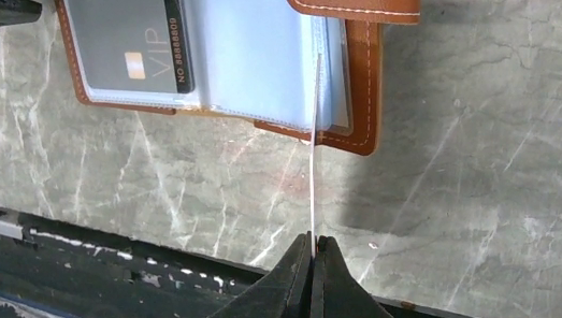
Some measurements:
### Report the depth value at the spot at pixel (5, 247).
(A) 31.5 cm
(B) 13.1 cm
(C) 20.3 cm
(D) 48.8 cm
A

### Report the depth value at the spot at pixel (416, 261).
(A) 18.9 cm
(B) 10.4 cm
A

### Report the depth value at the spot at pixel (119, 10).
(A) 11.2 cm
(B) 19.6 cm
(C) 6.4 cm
B

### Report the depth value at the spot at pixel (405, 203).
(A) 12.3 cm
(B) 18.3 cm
B

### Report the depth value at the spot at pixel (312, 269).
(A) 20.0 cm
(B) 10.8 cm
B

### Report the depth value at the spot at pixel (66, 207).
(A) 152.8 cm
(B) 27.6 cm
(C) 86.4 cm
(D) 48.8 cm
B

